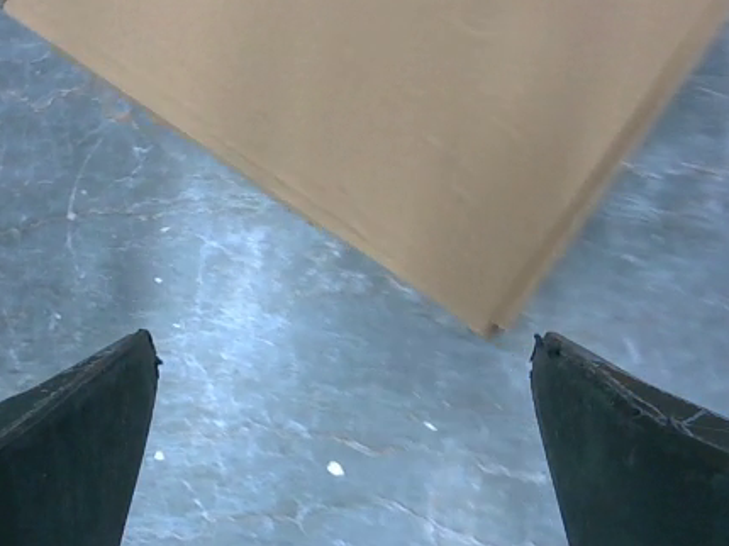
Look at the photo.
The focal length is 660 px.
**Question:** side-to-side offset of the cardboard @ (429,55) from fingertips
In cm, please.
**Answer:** 3.4 cm to the right

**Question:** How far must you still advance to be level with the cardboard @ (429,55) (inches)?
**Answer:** 5.9 in

